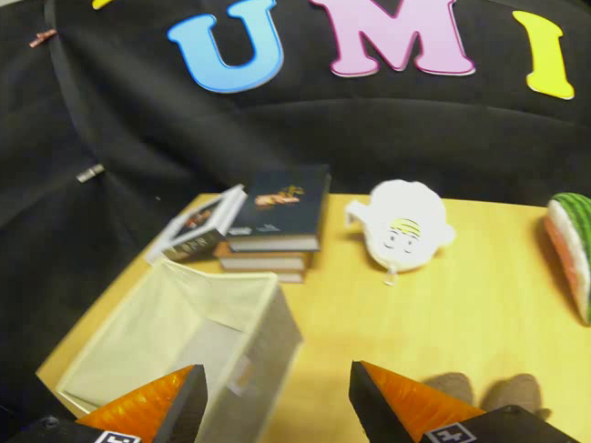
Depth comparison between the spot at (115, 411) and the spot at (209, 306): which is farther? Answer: spot at (209, 306)
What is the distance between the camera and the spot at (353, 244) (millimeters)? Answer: 602
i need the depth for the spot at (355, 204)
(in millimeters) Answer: 546
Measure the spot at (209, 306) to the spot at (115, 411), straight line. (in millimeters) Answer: 361
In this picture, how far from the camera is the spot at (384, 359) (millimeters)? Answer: 359
